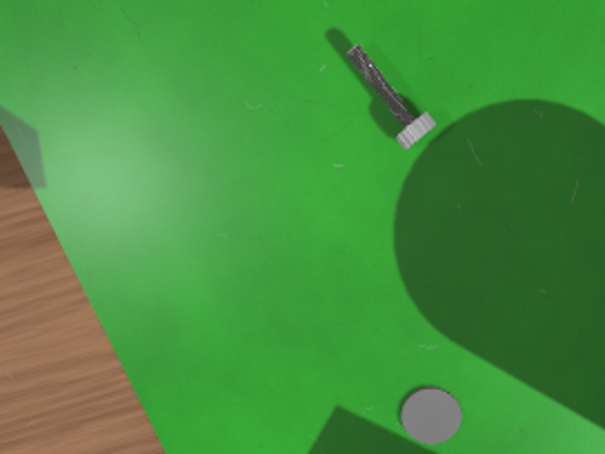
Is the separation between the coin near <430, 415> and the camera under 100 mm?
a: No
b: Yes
a: No
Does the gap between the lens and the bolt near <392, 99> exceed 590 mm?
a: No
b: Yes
a: No
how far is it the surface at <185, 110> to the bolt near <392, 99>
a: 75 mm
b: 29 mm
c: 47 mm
a: 75 mm
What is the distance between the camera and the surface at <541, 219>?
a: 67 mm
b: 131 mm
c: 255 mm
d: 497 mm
c: 255 mm
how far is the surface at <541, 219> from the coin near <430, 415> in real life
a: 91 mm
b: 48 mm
a: 91 mm
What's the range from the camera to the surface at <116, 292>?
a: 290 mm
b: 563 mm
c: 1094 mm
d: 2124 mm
a: 290 mm
